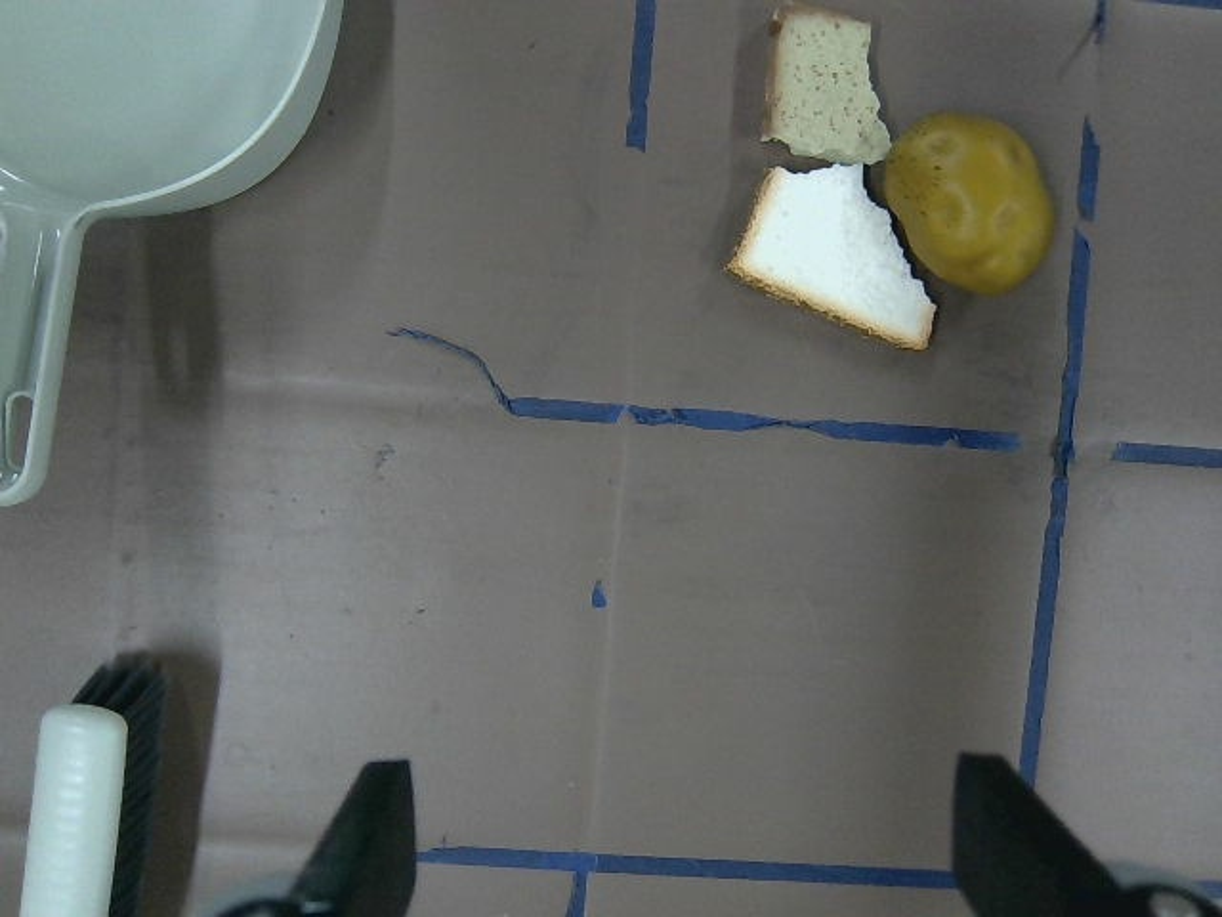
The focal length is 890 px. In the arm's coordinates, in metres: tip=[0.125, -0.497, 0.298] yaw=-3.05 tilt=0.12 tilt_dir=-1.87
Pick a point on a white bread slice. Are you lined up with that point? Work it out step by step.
White bread slice: pixel (821, 249)
Spot straight below the gripper: (613, 572)
Offset right in the image ≈ 0.107 m
Offset up in the image ≈ 0.161 m
Image right, in the arm's axes = (cos(yaw), sin(yaw)) = (cos(-3.05), sin(-3.05)) = (-0.996, -0.091)
Image up, in the arm's axes = (-sin(yaw), cos(yaw)) = (0.091, -0.996)
Move = offset right × image right + offset up × image up = 0.107 × (-0.996, -0.091) + 0.161 × (0.091, -0.996) = (-0.092, -0.170) m
Target = tip + move = (0.125, -0.497) + (-0.092, -0.170) = (0.033, -0.667) m
Distance to move = √((-0.092)² + (-0.170)²) = 0.193 m
Lined up (within 0.02 m)? 0.193 ≥ 0.02, so no
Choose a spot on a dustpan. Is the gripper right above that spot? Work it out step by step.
Dustpan: pixel (142, 106)
Spot straight below the gripper: (613, 572)
Offset right in the image ≈ -0.229 m
Offset up in the image ≈ 0.240 m
Image right, in the arm's axes = (cos(yaw), sin(yaw)) = (cos(-3.05), sin(-3.05)) = (-0.996, -0.091)
Image up, in the arm's axes = (-sin(yaw), cos(yaw)) = (0.091, -0.996)
Move = offset right × image right + offset up × image up = -0.229 × (-0.996, -0.091) + 0.240 × (0.091, -0.996) = (0.250, -0.218) m
Target = tip + move = (0.125, -0.497) + (0.250, -0.218) = (0.375, -0.715) m
Distance to move = √(0.250² + (-0.218)²) = 0.332 m
Lined up (within 0.02 m)? 0.332 ≥ 0.02, so no
